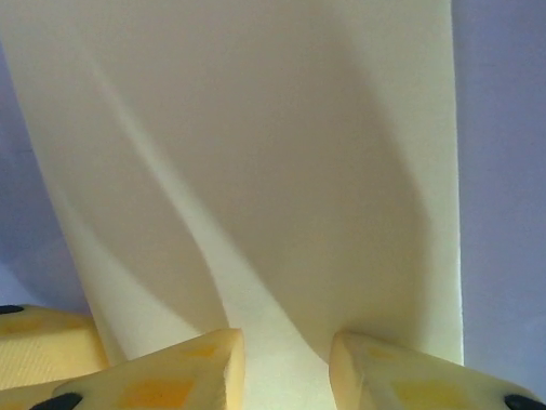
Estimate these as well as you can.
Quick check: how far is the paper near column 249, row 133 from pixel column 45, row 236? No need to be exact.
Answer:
Roughly 9 cm.
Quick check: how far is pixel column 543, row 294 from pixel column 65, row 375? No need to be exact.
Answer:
Roughly 12 cm.
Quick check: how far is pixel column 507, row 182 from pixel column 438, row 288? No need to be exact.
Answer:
Roughly 2 cm.
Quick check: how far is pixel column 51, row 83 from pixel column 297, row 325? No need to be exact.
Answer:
Roughly 8 cm.
